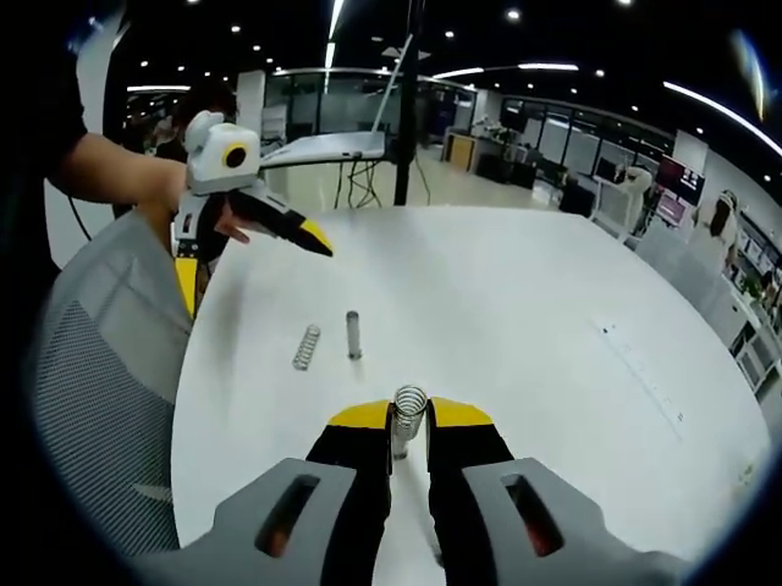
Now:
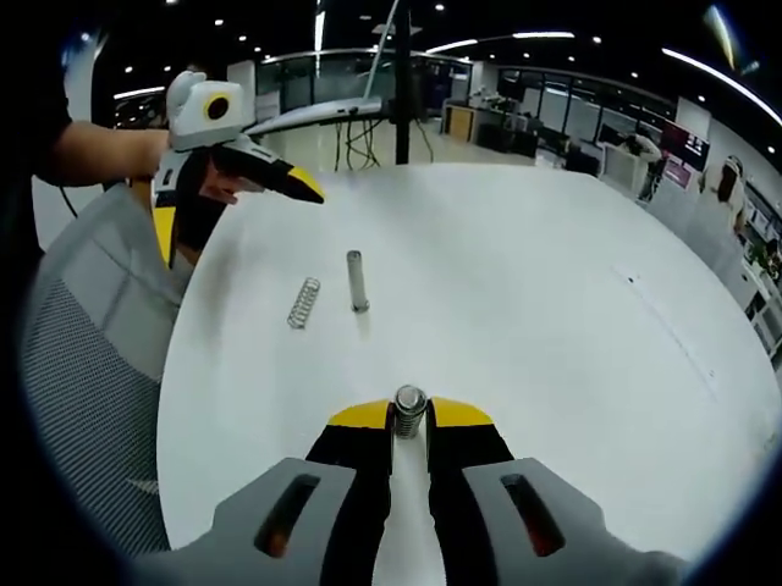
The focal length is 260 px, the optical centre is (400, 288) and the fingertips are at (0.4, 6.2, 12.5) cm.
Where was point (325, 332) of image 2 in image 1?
[324, 374]
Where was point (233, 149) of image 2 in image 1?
[249, 195]
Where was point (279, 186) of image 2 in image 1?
[291, 235]
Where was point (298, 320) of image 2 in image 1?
[302, 363]
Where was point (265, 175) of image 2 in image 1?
[278, 223]
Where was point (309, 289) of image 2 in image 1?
[311, 336]
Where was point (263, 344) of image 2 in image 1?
[271, 380]
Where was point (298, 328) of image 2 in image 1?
[301, 370]
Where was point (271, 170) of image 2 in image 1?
[284, 220]
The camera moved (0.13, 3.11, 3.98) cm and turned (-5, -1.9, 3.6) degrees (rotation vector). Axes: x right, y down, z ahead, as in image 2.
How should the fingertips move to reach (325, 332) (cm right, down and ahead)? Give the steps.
In image 1: (324, 374)
Lens distortion: too large to triangulate
Depth ≈ 20.9 cm
Right of the camera ≈ -6.3 cm
Down from the camera ≈ 3.7 cm
Offset = (right, down, depth) − fingertips = (-6.3, 3.7, 20.9) − (0.4, 6.2, 12.5) = (-6.7, -2.5, 8.4) cm
Is that point where the fingertips would close? no
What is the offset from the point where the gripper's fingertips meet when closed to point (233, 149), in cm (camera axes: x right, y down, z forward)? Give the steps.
In image 1: (249, 195)
Lens distortion: too large to triangulate
Depth ≈ 18.8 cm
Right of the camera ≈ -16.3 cm
Down from the camera ≈ -13.6 cm
Offset = (right, down, depth) − fingertips = (-16.3, -13.6, 18.8) − (0.4, 6.2, 12.5) = (-16.7, -19.8, 6.3) cm
Is that point where the fingertips would close? no
